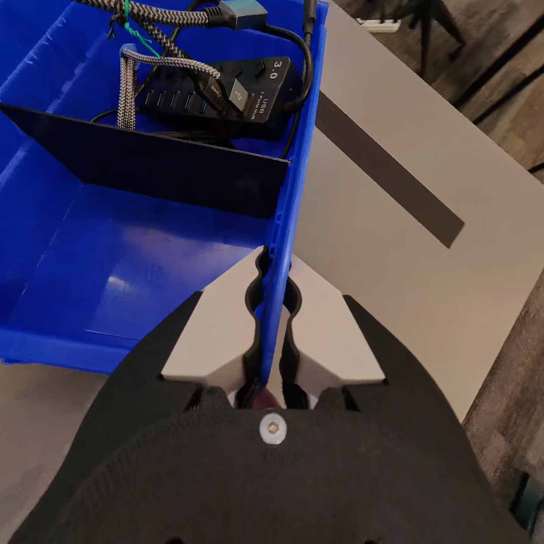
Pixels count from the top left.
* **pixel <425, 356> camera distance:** 26 cm.
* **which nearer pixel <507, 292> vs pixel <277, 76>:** Pixel <277, 76>.
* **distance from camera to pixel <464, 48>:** 146 cm.
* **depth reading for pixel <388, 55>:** 34 cm.
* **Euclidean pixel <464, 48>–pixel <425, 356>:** 221 cm.
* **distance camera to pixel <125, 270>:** 19 cm.
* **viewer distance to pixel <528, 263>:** 30 cm.
